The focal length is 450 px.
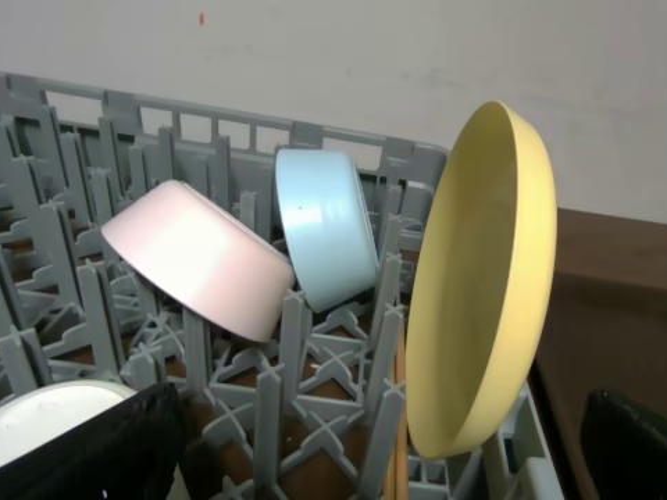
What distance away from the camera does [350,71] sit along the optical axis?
1.781 ft

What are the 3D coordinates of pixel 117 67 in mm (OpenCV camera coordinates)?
(-257, -220, 567)

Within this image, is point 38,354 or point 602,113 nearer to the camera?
point 38,354

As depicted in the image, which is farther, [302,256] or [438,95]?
[438,95]

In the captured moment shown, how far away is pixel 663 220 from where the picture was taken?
60.2 centimetres

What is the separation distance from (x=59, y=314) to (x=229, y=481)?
0.564 ft

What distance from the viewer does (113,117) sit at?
44.4cm

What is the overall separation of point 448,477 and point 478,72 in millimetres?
459

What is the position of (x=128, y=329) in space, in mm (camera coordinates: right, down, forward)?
(-140, 55, 326)

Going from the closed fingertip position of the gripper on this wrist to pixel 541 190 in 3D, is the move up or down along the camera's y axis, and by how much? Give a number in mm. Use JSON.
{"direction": "up", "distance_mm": 56}

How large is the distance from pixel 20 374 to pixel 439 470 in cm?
20.9

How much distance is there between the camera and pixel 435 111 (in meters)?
0.56

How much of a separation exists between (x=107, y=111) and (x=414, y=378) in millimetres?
377

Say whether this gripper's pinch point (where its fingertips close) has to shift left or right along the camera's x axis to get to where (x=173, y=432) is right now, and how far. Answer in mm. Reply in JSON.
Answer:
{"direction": "left", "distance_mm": 43}

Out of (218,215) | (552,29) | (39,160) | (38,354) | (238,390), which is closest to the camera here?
(38,354)

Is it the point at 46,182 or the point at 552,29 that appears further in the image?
the point at 552,29

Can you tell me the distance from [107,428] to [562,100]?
0.60 m

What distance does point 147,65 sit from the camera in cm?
56.3

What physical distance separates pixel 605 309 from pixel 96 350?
1.386ft

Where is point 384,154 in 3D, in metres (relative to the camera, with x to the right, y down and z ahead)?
(0.052, -0.095, 0.449)

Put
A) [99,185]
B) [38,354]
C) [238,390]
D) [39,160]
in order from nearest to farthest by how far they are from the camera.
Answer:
[38,354], [238,390], [99,185], [39,160]

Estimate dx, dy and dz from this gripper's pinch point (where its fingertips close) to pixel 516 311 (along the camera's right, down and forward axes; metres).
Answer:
(0.055, -0.012, 0.057)

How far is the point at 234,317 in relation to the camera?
246 millimetres

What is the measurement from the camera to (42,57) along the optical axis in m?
0.57

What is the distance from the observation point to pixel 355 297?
366 mm

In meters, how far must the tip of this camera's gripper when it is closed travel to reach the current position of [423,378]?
0.20

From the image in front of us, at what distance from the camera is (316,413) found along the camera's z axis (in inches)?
10.98
